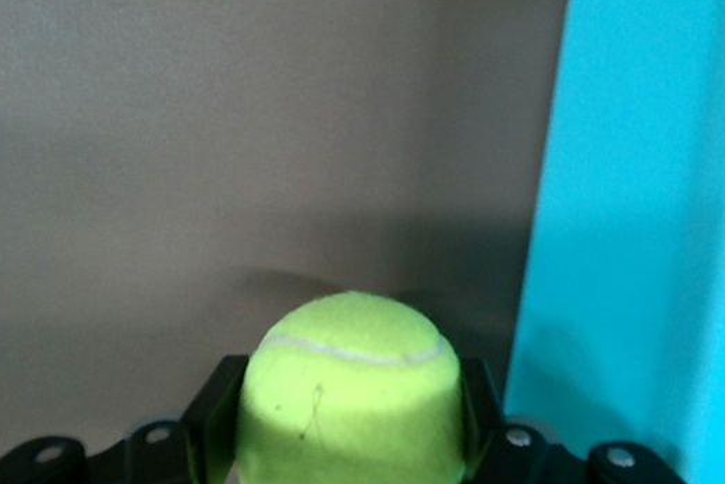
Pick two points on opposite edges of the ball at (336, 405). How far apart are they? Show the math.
Real size: about 5.5 cm
Edges: (239, 405), (462, 405)
Size in the image = 462 - 239 = 223 px
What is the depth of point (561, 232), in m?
0.172
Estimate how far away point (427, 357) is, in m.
0.133
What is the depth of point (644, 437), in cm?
11.9
